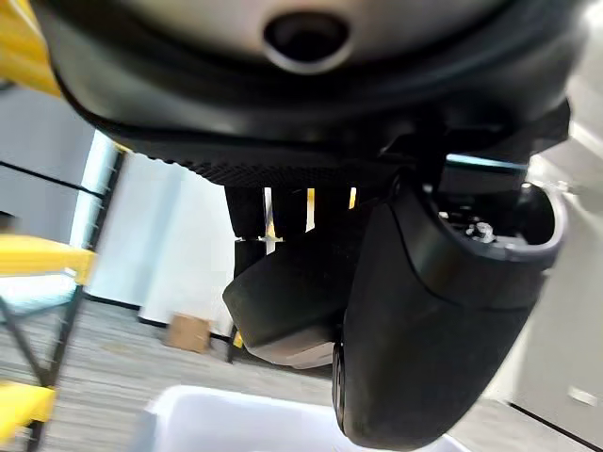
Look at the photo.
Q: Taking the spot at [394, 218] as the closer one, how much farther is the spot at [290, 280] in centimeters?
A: ~4.5 centimeters
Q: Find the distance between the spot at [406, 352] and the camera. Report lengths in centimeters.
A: ~6.6 centimeters
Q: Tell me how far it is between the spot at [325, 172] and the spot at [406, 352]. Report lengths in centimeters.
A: ~4.8 centimeters
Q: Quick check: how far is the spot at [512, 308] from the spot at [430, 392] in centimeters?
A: ~2.8 centimeters
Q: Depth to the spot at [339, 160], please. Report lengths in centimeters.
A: ~6.0 centimeters
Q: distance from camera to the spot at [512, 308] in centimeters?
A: ~6.1 centimeters
